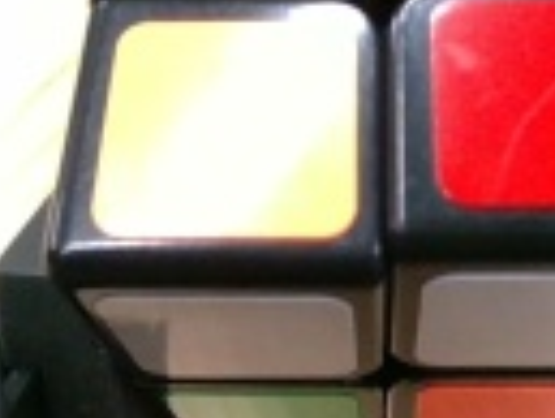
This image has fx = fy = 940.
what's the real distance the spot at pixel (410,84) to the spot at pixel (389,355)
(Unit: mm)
22 mm
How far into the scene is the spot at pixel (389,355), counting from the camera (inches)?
2.9 in
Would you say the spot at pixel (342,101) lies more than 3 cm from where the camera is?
yes
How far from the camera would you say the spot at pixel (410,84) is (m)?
0.065 m
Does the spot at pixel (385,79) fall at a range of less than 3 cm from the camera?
no
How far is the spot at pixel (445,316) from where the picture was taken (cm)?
6.7 cm
